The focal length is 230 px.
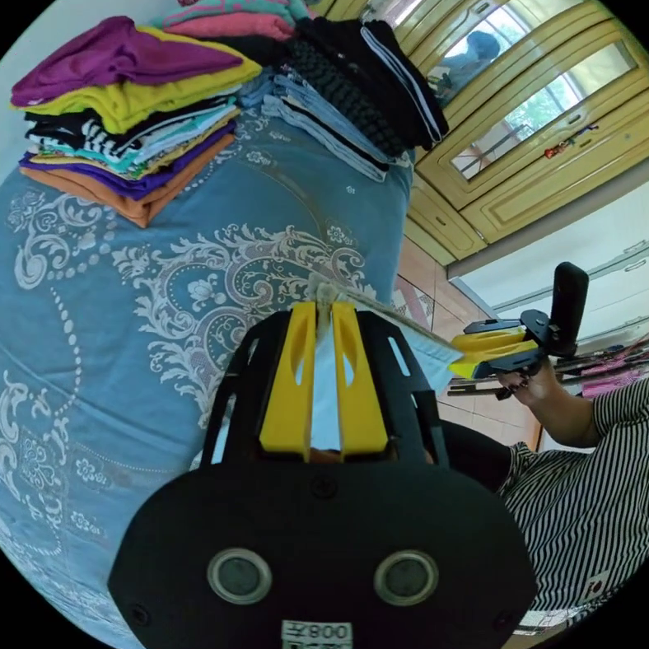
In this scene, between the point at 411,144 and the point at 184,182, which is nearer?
the point at 184,182

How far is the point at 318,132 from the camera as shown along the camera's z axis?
726 millimetres

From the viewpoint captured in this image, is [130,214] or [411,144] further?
[411,144]

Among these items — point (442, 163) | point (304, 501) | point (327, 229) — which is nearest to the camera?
point (304, 501)

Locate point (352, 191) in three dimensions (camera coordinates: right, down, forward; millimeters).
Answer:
(108, -500, 785)

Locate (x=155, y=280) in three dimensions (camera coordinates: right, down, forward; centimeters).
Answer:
(-37.7, -9.4, 43.0)

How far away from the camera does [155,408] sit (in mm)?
384

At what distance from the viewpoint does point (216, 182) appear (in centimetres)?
53.9

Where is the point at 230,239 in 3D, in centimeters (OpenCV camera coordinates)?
(-23.9, -21.3, 53.3)

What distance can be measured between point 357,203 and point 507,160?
150.8 centimetres

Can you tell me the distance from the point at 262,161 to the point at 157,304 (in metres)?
0.549

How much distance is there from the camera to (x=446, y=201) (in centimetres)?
171.4

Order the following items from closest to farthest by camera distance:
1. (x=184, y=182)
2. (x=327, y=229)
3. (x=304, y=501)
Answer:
(x=304, y=501) < (x=184, y=182) < (x=327, y=229)

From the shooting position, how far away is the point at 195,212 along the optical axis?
499 millimetres

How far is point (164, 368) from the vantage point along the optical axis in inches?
16.18

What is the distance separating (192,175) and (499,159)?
1.989 m

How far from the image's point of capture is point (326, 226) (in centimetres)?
68.6

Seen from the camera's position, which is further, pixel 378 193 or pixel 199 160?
pixel 378 193

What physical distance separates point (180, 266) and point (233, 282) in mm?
132

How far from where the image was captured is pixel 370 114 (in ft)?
2.012

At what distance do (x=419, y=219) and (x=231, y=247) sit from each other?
2044mm

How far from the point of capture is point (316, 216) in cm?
67.8

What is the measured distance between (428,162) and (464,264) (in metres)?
1.333
